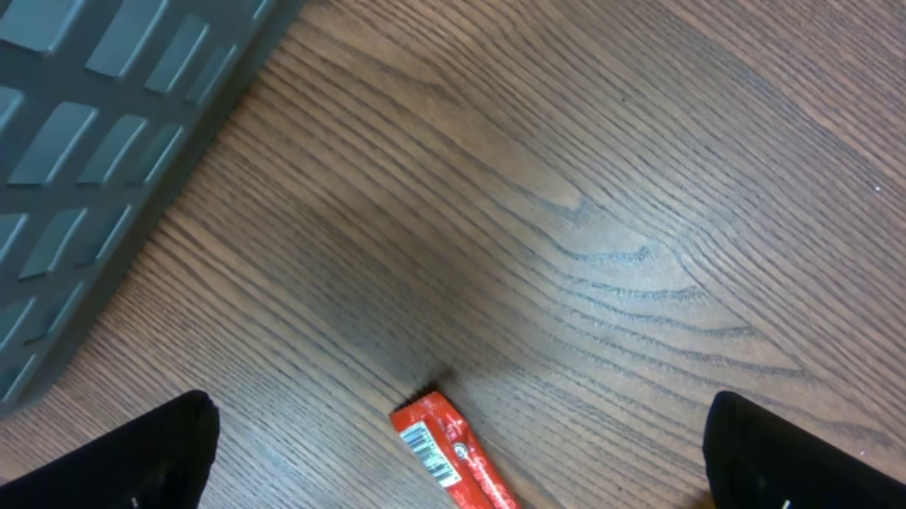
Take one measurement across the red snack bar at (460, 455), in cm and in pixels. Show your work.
Physical size ≈ 2.6 cm
Edge pixels: (436, 477), (477, 442)
Size in the image = √((477 - 436)² + (477 - 442)²) = 54 px
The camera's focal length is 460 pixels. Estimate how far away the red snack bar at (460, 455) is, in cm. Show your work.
Distance = focal length × physical size / size in the image = 460 × 2.6 / 54 = 22.1 cm
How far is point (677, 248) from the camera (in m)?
0.22
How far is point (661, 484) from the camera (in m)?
0.23
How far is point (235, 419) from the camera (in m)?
0.23
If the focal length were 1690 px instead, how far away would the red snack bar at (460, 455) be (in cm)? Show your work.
Distance = focal length × physical size / size in the image = 1690 × 2.6 / 54 = 81.4 cm
